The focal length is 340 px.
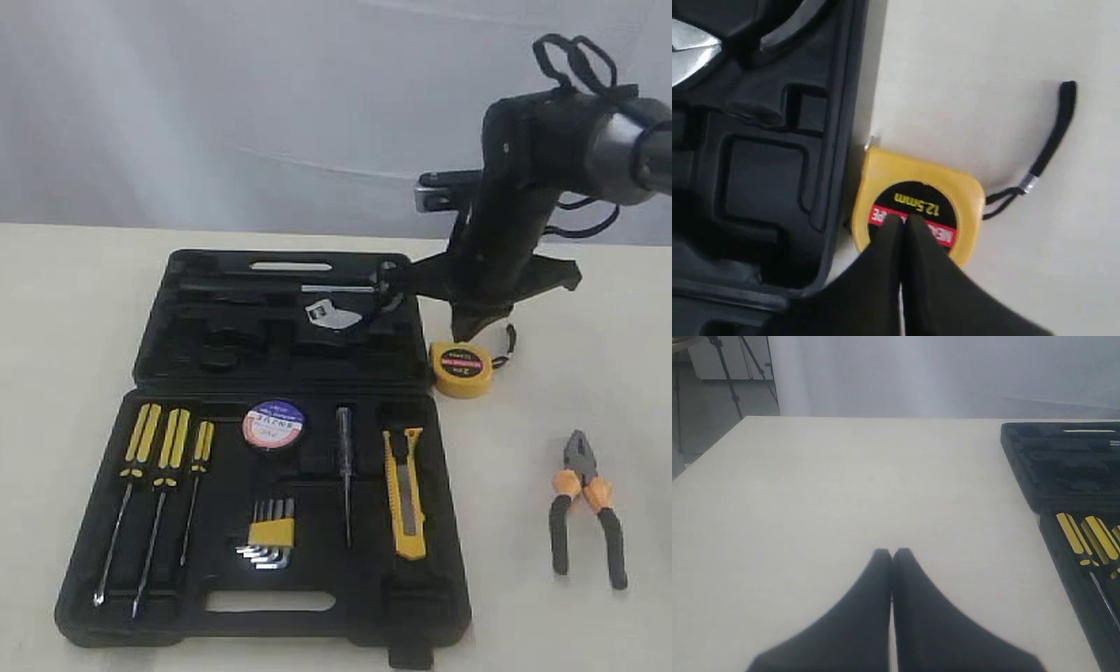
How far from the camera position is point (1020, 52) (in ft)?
0.54

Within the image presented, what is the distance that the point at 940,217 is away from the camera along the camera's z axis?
0.498 ft

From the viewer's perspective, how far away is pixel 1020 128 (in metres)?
0.17

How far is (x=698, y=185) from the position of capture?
16.2cm

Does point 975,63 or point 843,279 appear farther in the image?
point 975,63

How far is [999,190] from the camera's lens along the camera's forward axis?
170 millimetres

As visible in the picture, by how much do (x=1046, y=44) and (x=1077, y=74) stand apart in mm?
21

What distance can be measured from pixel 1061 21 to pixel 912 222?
0.12 metres

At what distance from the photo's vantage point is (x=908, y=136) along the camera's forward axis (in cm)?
16.8

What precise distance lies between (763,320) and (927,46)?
143 millimetres

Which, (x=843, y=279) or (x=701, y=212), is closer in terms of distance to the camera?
(x=843, y=279)

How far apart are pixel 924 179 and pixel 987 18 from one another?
83 millimetres

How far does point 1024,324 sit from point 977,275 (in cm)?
12.1

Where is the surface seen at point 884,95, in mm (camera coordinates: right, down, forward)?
(-5, -28, 166)

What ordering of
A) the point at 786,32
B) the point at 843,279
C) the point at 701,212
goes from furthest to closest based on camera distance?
the point at 701,212 → the point at 786,32 → the point at 843,279

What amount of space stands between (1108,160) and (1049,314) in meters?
0.08

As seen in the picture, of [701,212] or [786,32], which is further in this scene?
[701,212]

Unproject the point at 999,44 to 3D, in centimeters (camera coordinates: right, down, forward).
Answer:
(5.0, -5.2, 16.5)

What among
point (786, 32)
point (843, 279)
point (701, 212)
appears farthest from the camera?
point (701, 212)

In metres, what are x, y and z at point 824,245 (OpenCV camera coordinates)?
(-0.030, 0.038, 0.146)

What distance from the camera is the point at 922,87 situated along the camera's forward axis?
166 mm

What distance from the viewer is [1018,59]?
0.544 ft

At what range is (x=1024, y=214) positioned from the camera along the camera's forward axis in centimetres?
17.1
